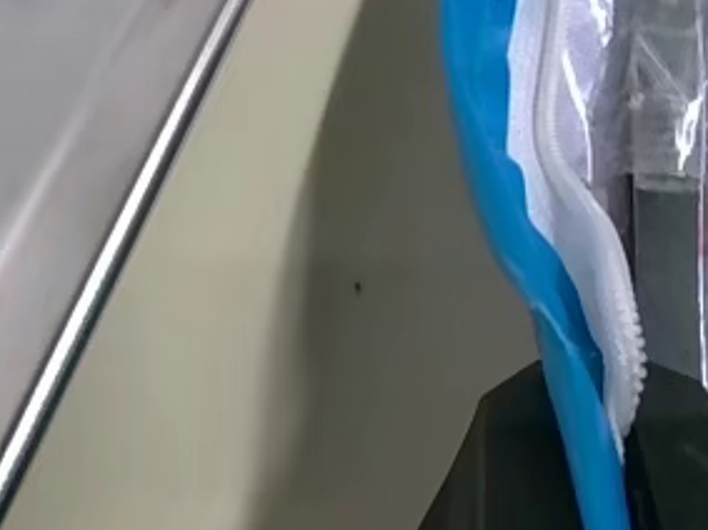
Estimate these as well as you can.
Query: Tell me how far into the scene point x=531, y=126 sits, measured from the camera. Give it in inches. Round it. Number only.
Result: 4
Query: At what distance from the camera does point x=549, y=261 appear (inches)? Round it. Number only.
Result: 3
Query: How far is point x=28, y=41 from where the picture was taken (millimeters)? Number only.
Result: 157
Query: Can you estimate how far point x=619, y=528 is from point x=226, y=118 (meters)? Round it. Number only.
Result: 0.09
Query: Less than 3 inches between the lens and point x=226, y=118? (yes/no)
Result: No
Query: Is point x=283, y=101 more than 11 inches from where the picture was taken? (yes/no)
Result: No
